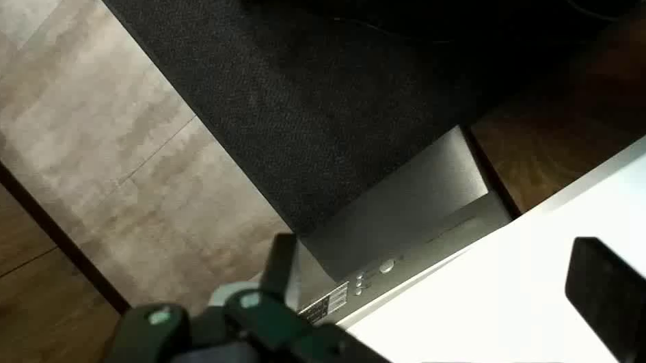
Identify the one closer to the camera: the point at (379,273) or the point at (264,200).
Answer:
point at (379,273)
The point at (122,35) from the point at (0,71), distance (m)? Digits only.
Answer:
0.42
Tell which is farther away: the point at (122,35) or the point at (489,137).
Answer:
point at (122,35)
Is the point at (0,71) less than 2 m out from the lens? Reply YES or NO.
Answer:
YES
how far away is the point at (111,144) from the camera in this shot
[m] Digits only.
Answer:
1.48
